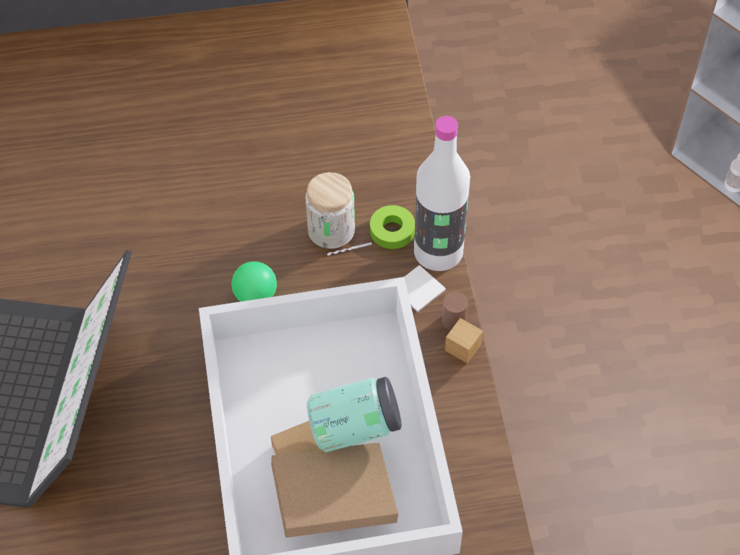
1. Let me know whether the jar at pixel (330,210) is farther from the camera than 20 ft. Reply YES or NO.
NO
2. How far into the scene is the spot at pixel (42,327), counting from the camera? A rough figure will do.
Roughly 6 ft
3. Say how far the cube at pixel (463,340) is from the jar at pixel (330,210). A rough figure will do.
Roughly 1 ft
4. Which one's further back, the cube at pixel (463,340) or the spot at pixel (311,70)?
The spot at pixel (311,70)
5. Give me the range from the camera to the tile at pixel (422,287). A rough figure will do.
Roughly 7 ft
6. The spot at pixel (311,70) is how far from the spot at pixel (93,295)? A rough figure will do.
Roughly 2 ft
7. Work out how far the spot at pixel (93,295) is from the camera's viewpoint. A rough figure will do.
Roughly 7 ft
